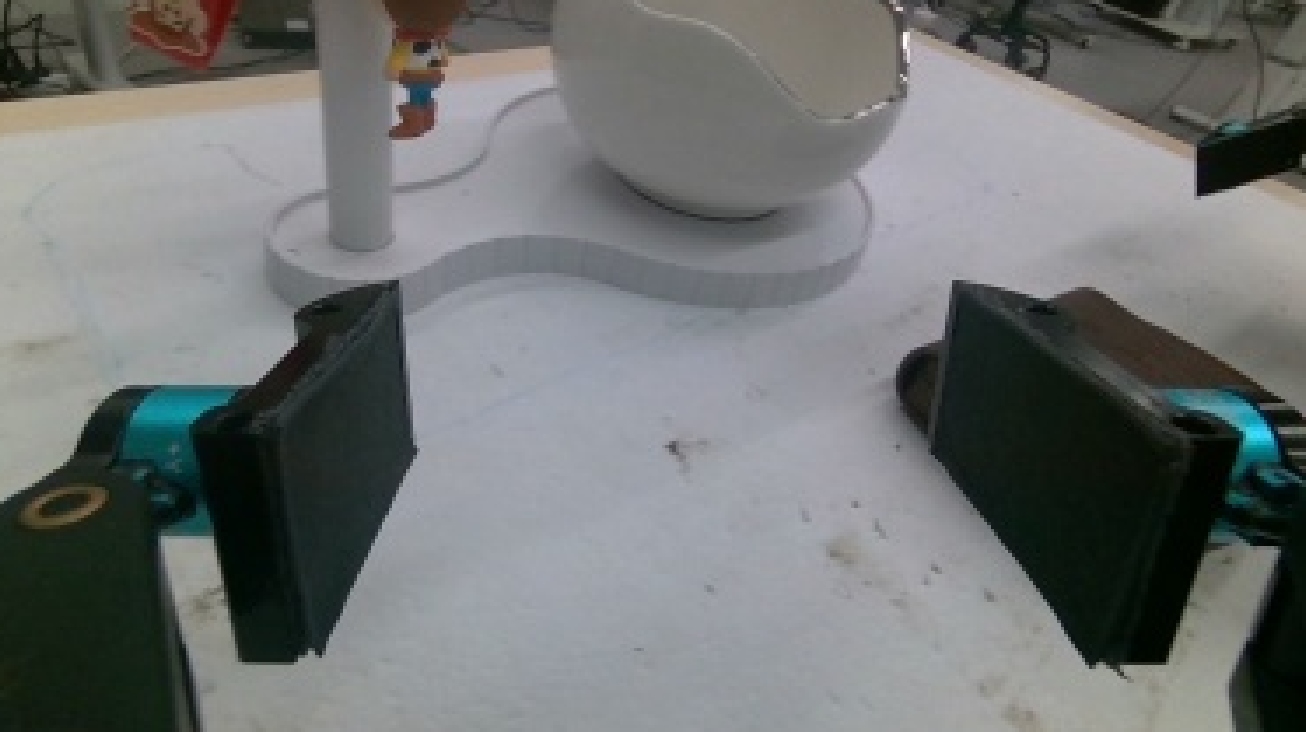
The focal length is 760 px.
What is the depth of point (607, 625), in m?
0.171
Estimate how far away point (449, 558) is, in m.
0.177
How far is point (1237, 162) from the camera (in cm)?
30.5
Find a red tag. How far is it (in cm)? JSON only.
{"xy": [180, 8], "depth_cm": 17.5}
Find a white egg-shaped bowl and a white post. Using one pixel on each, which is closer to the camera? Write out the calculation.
White egg-shaped bowl: pixel (733, 57), depth ~ 23.2 cm
White post: pixel (355, 33), depth ~ 20.3 cm
Depths: 20.3 < 23.2
Closer: white post
